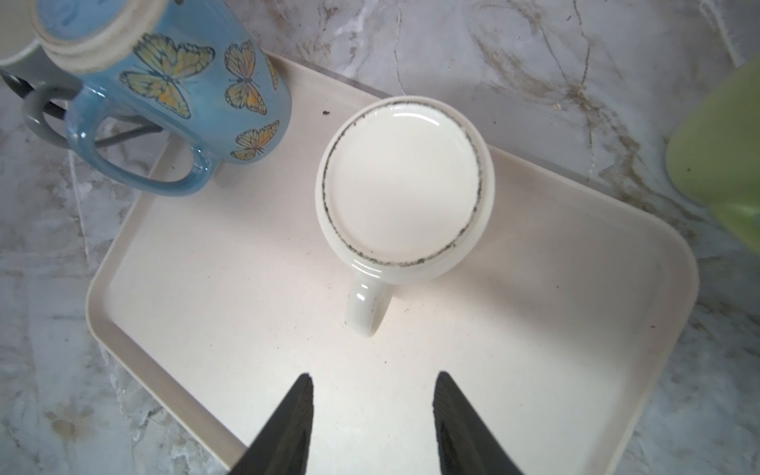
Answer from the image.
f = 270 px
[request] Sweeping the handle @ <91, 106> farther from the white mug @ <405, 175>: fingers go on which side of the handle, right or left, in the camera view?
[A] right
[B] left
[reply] [A] right
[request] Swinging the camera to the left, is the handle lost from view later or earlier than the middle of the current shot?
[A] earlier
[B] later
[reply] [B] later
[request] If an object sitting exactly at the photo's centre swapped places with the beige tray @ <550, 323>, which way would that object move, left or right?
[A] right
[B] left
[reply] [A] right
